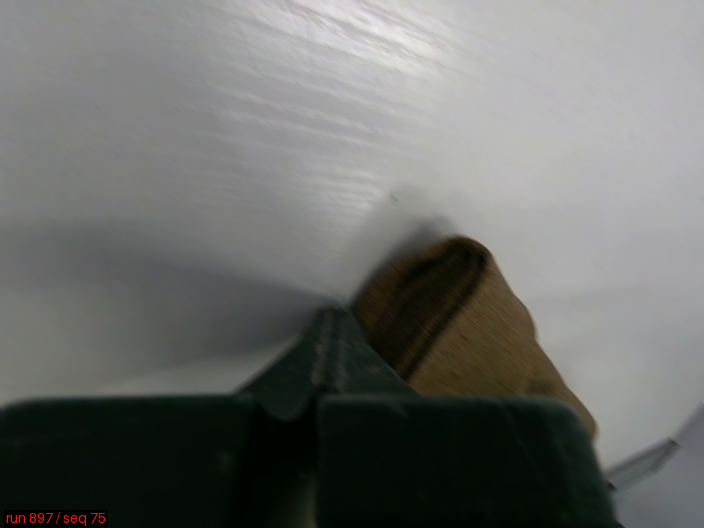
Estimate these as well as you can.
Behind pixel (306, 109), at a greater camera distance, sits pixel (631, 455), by 474 millimetres.
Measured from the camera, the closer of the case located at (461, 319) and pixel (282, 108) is pixel (282, 108).
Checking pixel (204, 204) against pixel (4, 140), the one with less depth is pixel (4, 140).
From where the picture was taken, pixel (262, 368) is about 148 millimetres away.
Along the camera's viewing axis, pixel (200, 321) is 126 millimetres out.
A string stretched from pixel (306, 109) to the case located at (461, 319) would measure 81 millimetres.
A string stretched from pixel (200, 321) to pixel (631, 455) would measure 664 millimetres.
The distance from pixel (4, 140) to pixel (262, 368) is 96 millimetres.
